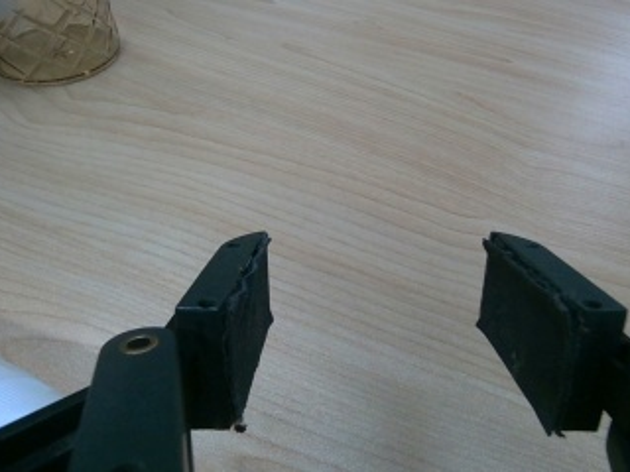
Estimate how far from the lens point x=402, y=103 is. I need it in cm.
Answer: 24.4 cm.
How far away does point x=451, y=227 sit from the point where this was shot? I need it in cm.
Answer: 18.6 cm.
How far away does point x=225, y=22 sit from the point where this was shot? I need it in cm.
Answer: 29.7 cm.
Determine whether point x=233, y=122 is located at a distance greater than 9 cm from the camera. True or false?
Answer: True.
